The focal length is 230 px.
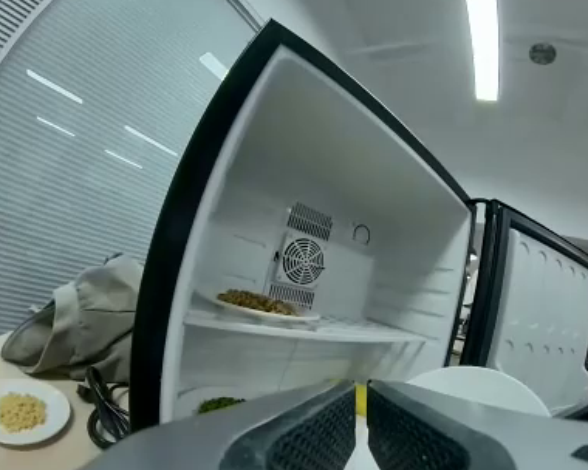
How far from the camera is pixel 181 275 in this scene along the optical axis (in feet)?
0.49

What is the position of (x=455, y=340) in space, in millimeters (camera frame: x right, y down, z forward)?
(252, 169, 288)

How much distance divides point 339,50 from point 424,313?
99.90 inches

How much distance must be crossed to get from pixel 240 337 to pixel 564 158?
130.14 inches

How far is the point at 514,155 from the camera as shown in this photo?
1.88m

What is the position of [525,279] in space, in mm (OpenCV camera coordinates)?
(391, 68, 271)

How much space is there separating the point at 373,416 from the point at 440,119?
3529 mm

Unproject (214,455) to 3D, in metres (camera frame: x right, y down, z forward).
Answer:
(-0.026, 0.058, 0.049)

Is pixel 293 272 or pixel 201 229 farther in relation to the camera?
pixel 293 272

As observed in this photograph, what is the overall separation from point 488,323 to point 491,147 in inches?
118.14

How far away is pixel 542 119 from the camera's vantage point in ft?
5.44

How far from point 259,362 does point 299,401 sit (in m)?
0.33

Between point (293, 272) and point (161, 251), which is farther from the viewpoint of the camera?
point (293, 272)

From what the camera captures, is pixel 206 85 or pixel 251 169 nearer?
pixel 251 169

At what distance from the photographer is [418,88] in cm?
231.3

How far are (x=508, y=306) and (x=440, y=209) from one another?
208 mm

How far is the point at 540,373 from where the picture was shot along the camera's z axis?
232mm

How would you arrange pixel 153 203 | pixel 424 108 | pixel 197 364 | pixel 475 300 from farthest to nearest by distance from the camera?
pixel 424 108 > pixel 153 203 > pixel 197 364 > pixel 475 300

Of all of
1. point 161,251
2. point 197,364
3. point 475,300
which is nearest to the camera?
point 161,251

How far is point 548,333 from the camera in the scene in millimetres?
248

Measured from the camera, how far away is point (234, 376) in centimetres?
35.2

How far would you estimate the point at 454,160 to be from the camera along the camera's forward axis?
2.41 meters

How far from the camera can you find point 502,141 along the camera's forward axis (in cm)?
202.1
